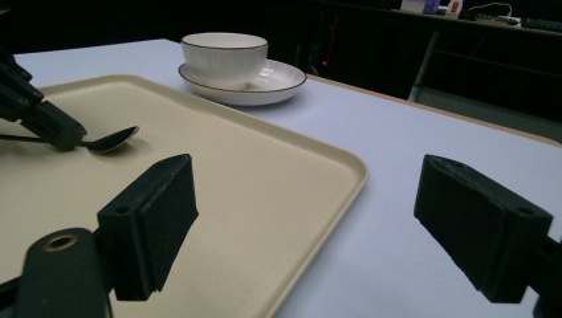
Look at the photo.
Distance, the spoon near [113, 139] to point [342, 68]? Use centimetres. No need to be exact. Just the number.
168
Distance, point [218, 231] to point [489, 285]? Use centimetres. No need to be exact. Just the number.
15
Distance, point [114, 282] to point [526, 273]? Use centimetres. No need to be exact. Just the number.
10
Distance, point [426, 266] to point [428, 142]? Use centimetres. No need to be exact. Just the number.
19
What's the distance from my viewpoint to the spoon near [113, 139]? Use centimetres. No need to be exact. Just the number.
26
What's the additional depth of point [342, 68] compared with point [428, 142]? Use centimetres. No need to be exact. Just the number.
142
